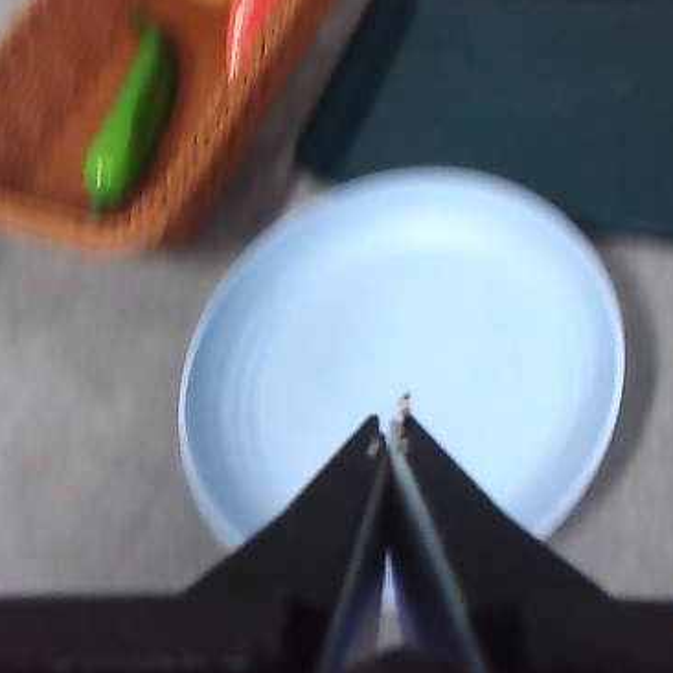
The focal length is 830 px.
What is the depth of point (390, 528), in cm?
11.5
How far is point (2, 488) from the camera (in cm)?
41.8
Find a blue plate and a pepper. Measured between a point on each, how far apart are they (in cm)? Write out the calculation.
Blue plate: pixel (502, 296), depth ≈ 38.2 cm
Pepper: pixel (129, 116), depth ≈ 46.5 cm
Offset in the image plane ≈ 22.1 cm
Depth offset = 46.5 - 38.2 = 8.3 cm
Total distance = √(offset in the image plane² + depth offset²) = √(22.1² + 8.3²) = 23.6 cm
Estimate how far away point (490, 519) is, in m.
0.10
